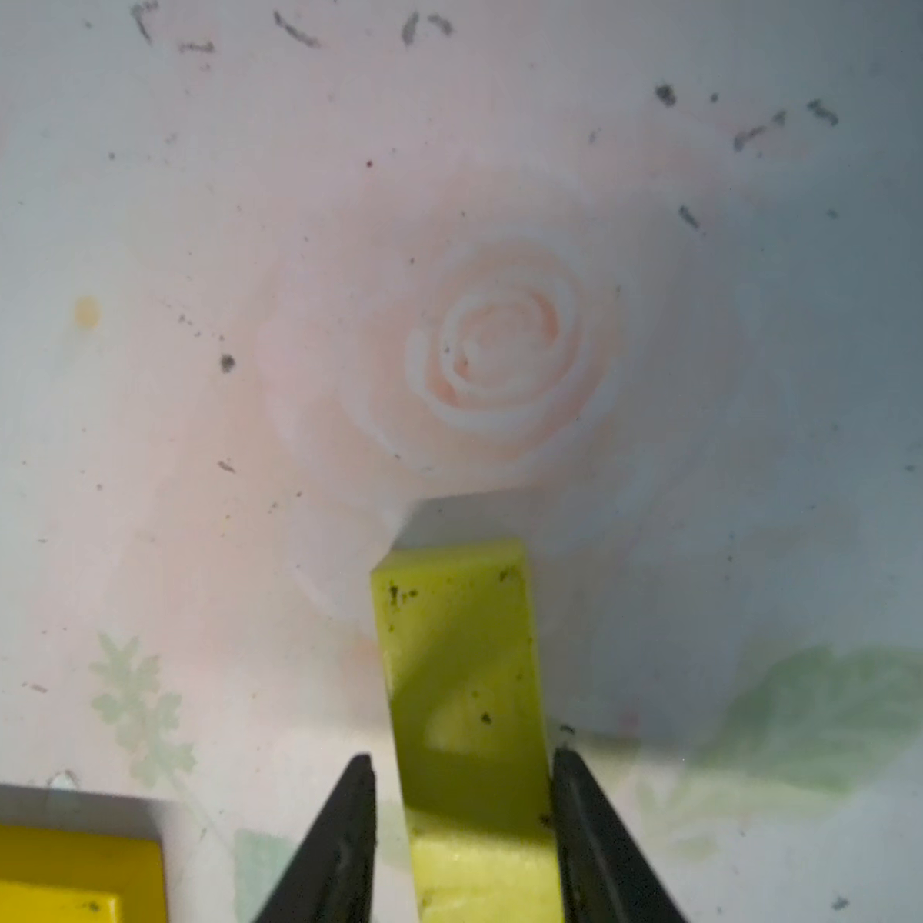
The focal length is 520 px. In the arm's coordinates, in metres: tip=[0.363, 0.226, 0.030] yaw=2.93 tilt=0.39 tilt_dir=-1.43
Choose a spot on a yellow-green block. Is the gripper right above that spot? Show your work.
Yellow-green block: at (458, 640)
Going straight down, the gripper lands at: (449, 768)
Offset right in the image: about 0.003 m
Offset up in the image: about 0.025 m
Image right, in the arm's axes = (cos(yaw), sin(yaw)) = (cos(2.93), sin(2.93)) = (-0.978, 0.210)
Image up, in the arm's axes = (-sin(yaw), cos(yaw)) = (-0.210, -0.978)
Move = offset right * image right + offset up * image up = 0.003 * (-0.978, 0.210) + 0.025 * (-0.210, -0.978) = (-0.008, -0.024) m
Target = tip + move = (0.363, 0.226) + (-0.008, -0.024) = (0.355, 0.202) m
Length of the move = sqrt((-0.008)^2 + (-0.024)^2) = 0.025 m
Lined up (within 0.02 m)? 0.025 >= 0.02, so no
